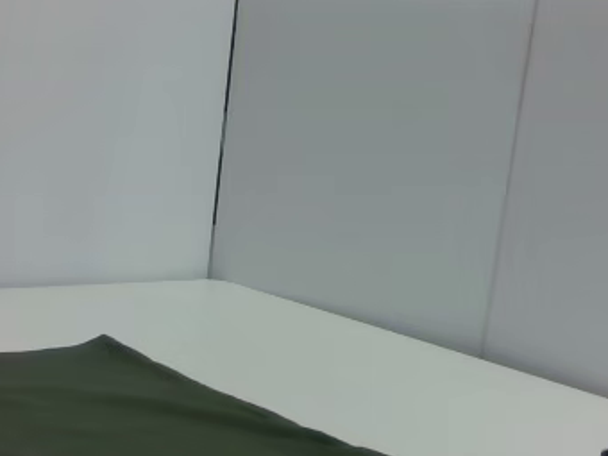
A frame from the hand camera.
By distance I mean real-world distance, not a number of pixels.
The spot at 487,288 and the spot at 120,36 are 458 mm apart.
The camera is separated from the spot at 487,288 by 1073 mm.
As for the spot at 263,303 and the spot at 45,331, the farther away is the spot at 263,303.
From the lens, the spot at 544,337 is about 1037 mm away.
The spot at 45,331 and the spot at 265,174 sit about 379 mm from each other.
The depth of the spot at 385,265 is 1146 mm.
